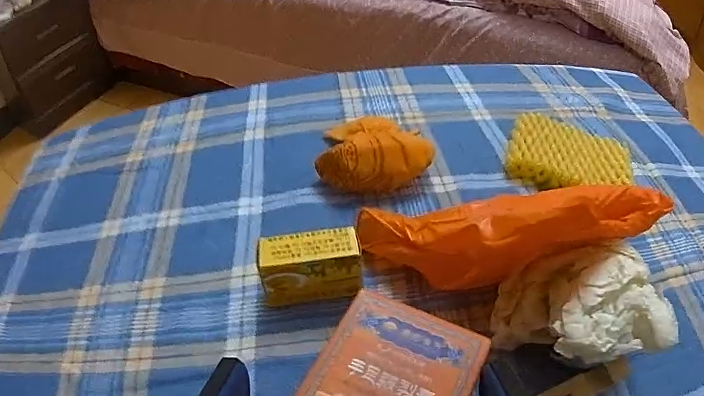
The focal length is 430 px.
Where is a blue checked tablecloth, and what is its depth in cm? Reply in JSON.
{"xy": [131, 282], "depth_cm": 18.9}
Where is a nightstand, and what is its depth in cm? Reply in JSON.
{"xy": [41, 53], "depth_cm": 108.3}
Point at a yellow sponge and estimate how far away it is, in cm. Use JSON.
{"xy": [570, 154], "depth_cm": 22.8}
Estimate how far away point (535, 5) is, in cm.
65.1
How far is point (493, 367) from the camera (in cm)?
10.7
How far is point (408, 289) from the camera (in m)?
0.186
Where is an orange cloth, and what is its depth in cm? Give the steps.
Position in the image: (375, 157)
Endpoints: (337, 144), (420, 175)
Span in pixels = sqrt((420 - 337)^2 + (175 - 144)^2) = 89 px
Real span: about 4.5 cm
Distance from the camera = focal length * real span / span in pixels = 430 * 4.5 / 89 = 21.7 cm
